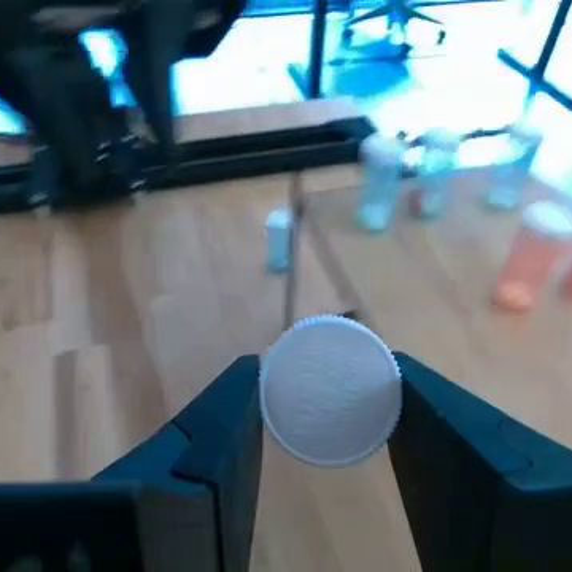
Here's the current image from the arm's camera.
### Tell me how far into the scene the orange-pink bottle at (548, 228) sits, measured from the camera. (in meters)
The depth is 0.256 m.

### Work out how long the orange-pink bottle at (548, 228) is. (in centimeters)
6.4 cm, roughly.

